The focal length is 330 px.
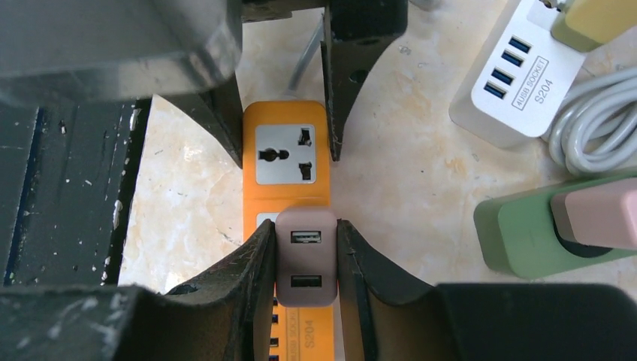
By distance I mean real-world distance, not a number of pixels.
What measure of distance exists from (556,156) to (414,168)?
0.281ft

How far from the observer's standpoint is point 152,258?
21.1cm

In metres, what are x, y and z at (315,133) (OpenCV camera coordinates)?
(-0.002, -0.027, 0.182)

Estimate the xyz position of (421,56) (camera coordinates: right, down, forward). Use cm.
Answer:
(6.9, -8.5, 21.8)

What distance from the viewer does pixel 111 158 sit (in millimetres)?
215

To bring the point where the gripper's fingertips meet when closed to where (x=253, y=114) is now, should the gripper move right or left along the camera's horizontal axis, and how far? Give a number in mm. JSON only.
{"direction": "left", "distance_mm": 33}

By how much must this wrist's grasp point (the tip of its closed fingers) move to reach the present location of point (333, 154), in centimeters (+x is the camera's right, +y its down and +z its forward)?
(1.2, -3.7, 4.0)

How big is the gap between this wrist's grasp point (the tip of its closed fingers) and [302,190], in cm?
3.5

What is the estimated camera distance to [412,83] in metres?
0.217

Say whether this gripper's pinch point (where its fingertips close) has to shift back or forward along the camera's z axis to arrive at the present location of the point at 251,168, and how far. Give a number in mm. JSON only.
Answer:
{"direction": "forward", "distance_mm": 32}

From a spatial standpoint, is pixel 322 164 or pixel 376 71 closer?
pixel 322 164

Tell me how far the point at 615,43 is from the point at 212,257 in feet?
0.996

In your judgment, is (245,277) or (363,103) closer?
(245,277)

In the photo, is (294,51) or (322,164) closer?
(322,164)

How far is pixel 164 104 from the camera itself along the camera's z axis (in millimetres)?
218

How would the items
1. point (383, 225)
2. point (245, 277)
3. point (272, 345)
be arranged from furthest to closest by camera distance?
point (383, 225)
point (272, 345)
point (245, 277)

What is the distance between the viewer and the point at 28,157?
210 mm

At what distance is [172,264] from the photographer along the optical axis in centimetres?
21.1

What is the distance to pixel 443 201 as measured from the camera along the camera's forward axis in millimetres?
211

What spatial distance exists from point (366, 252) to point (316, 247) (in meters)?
0.033

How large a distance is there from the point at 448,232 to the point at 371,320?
6.53 inches

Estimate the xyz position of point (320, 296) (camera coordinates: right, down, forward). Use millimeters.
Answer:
(1, 45, 129)

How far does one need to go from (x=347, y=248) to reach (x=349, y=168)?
4.38 inches

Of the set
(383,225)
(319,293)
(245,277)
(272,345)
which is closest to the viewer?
(245,277)

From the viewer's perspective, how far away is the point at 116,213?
212 mm

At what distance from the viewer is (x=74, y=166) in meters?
0.214

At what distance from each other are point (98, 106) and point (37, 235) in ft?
0.306
